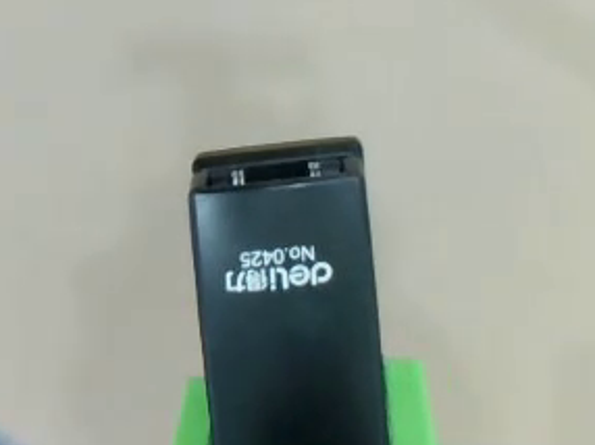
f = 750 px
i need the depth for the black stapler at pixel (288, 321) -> approx. 11.7 cm
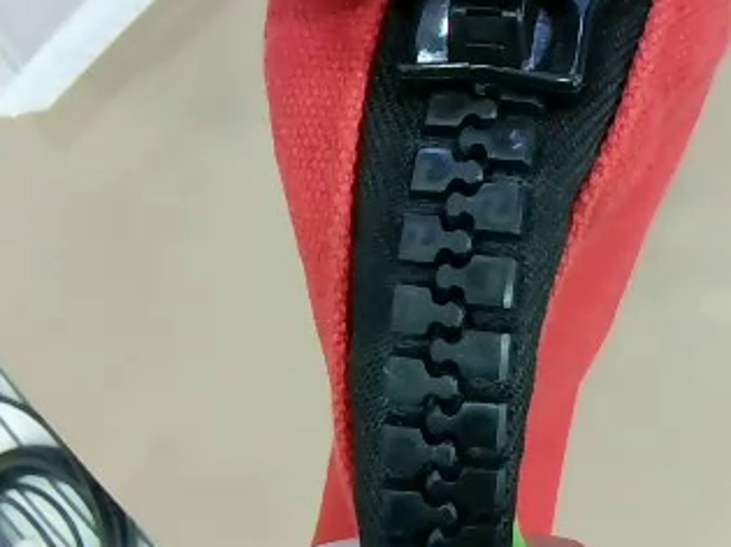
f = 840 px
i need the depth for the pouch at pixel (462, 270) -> approx. 9.2 cm
